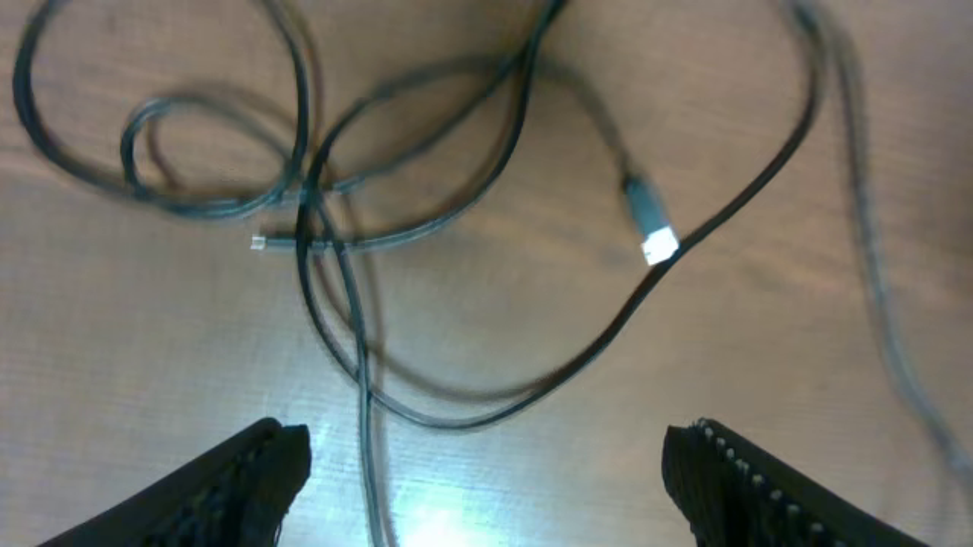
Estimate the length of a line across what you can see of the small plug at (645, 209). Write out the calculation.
Physical span ~ 4.8 cm
Edges: (630, 173), (666, 259)
Span in pixels = sqrt((666 - 630)**2 + (259 - 173)**2) = 93 px
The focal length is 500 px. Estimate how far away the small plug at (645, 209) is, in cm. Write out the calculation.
Depth = focal length * physical span / span in pixels = 500 * 4.8 / 93 = 25.8 cm
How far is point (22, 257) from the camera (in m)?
0.21
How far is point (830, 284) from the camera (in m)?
0.27
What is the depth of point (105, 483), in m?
0.22
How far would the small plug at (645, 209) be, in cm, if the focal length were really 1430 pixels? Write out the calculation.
Depth = focal length * physical span / span in pixels = 1430 * 4.8 / 93 = 73.8 cm
